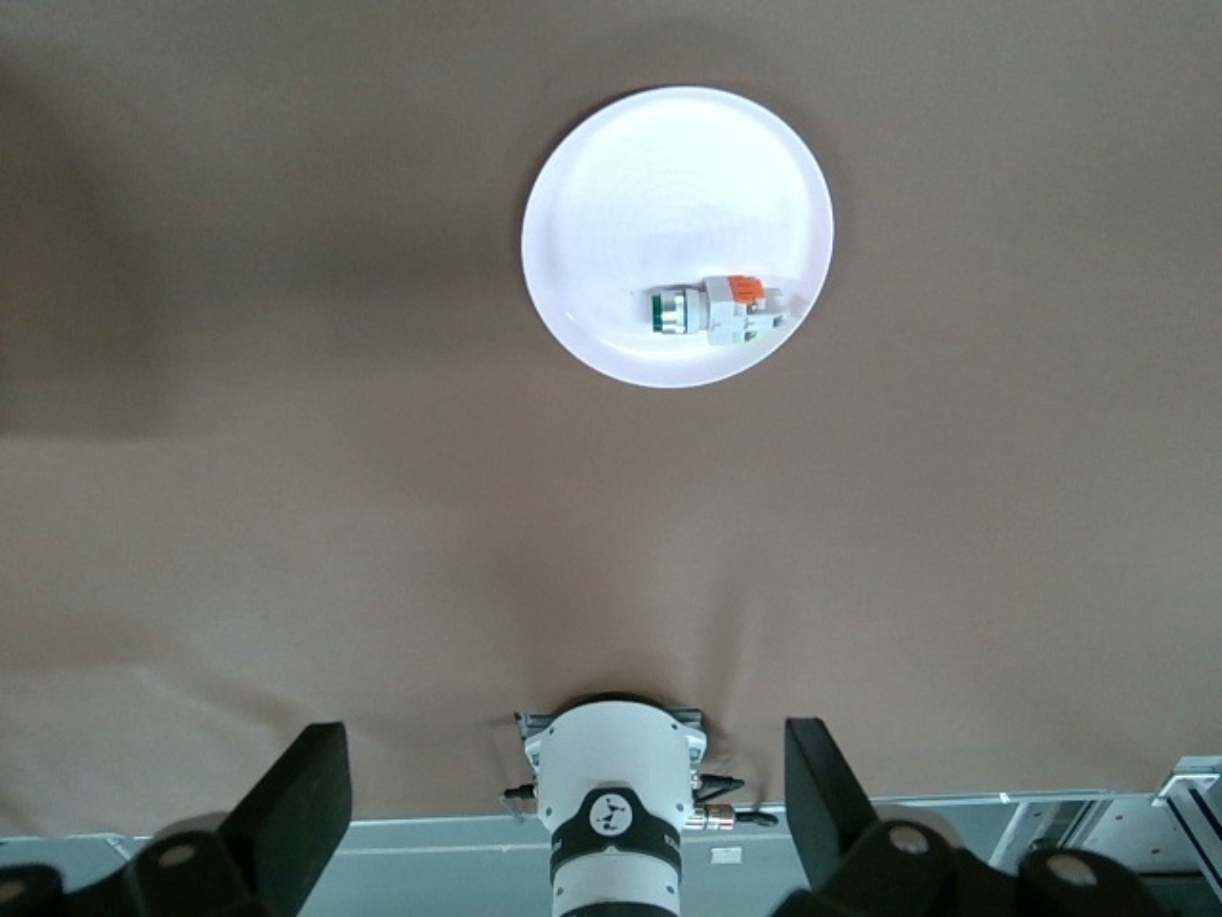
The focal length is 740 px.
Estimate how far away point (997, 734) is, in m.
0.785
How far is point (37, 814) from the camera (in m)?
0.865
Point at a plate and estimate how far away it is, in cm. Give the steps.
Location: (680, 186)
Opposite edges: (522, 236), (831, 236)
Apparent span = 831 - 522 = 309 px
True span ~ 18.4 cm
Depth = focal length * true span / apparent span = 740 * 18.4 / 309 = 44.1 cm
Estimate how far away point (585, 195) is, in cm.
42.9
